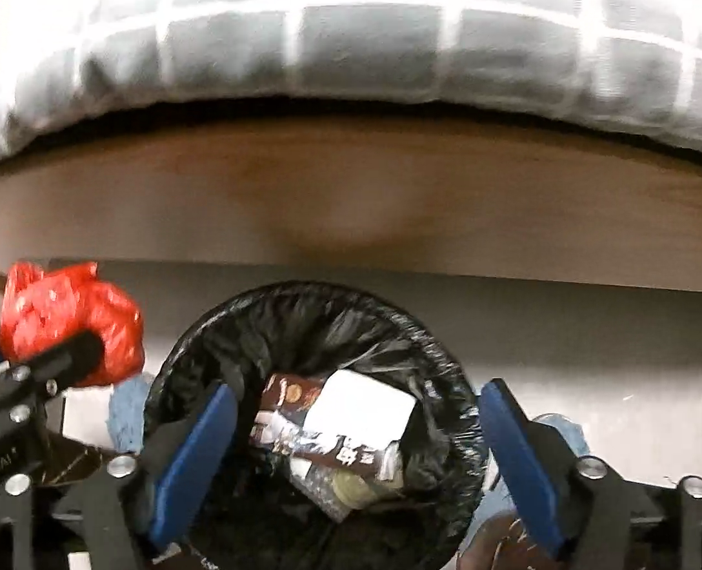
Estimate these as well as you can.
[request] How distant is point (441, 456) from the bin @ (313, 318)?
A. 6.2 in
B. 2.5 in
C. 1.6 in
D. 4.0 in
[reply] A.
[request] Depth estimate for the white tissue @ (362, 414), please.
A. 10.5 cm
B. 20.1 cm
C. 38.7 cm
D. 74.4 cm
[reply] C.
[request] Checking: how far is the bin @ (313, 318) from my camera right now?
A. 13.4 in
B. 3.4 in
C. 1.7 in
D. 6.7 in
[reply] A.
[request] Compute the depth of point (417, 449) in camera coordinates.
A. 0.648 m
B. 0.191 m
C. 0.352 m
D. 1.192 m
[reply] C.
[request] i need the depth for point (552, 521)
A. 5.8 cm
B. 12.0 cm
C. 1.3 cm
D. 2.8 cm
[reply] A.
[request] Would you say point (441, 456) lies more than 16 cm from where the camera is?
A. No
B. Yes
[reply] B.
